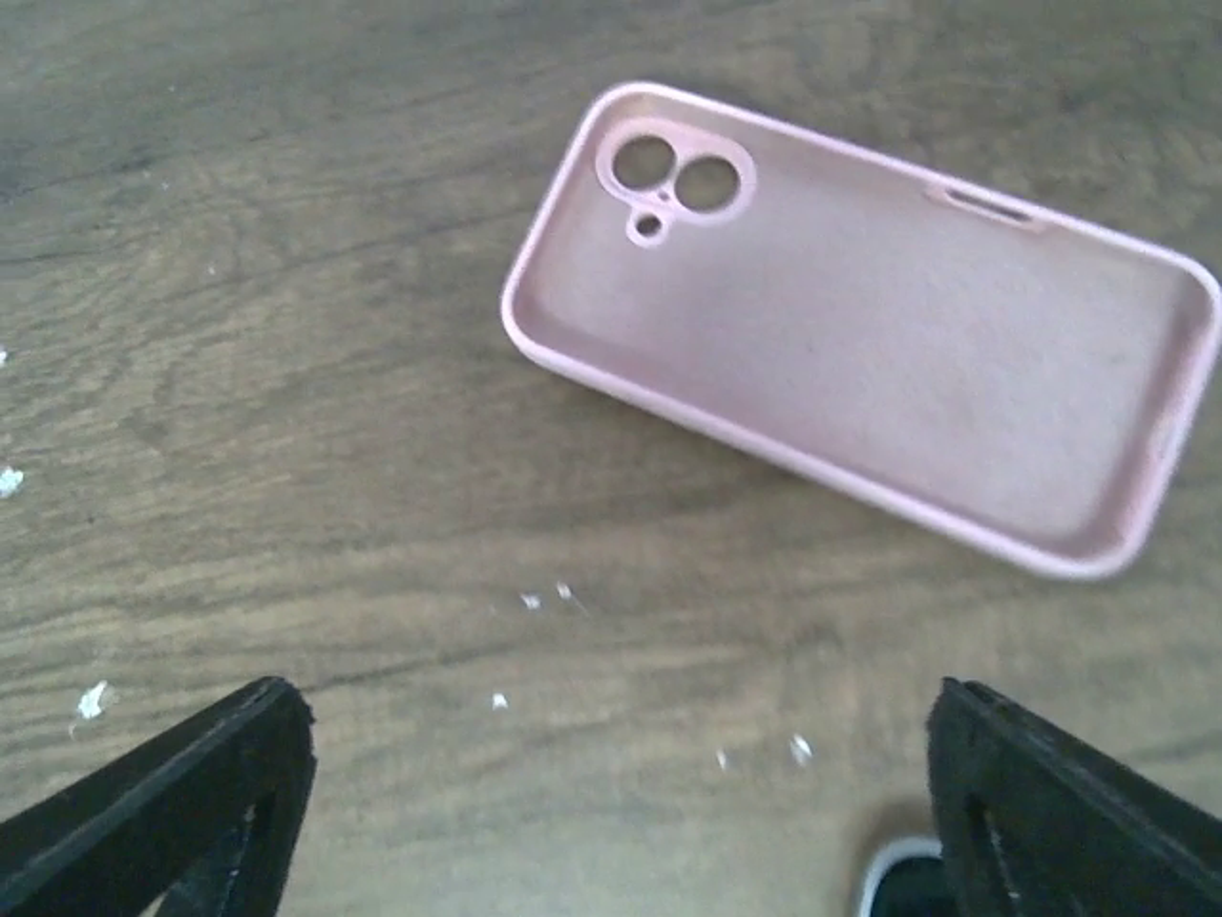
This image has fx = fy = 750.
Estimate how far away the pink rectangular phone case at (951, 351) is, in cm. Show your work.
Actual size ~ 15.4 cm
Endpoints: (549, 193), (1184, 443)
Size in the image = sqrt((1184 - 549)**2 + (443 - 193)**2) = 682 px
Depth = focal length * actual size / size in the image = 750 * 15.4 / 682 = 16.9 cm
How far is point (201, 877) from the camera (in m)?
0.079
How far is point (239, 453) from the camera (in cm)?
19.6
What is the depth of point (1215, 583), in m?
0.162
